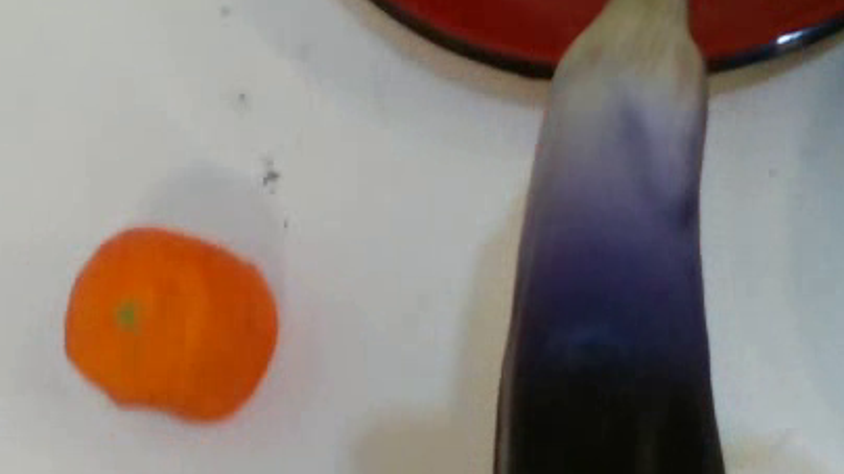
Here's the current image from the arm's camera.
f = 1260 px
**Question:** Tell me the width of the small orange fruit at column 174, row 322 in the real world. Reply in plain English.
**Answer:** Roughly 2.7 inches.

